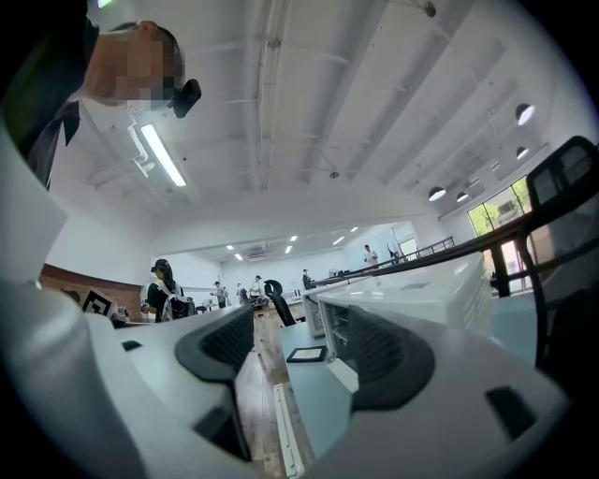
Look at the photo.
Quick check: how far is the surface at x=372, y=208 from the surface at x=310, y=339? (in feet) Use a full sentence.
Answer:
The distance from the surface at x=372, y=208 to the surface at x=310, y=339 is 13.5 feet.
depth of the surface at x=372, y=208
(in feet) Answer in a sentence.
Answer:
The distance from the camera to the surface at x=372, y=208 comes out to 12.8 feet.
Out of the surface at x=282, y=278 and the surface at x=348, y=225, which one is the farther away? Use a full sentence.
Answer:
Comparing the surface at x=282, y=278 with the surface at x=348, y=225, the object at greater depth is the surface at x=282, y=278.
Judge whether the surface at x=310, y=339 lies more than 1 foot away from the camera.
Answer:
yep
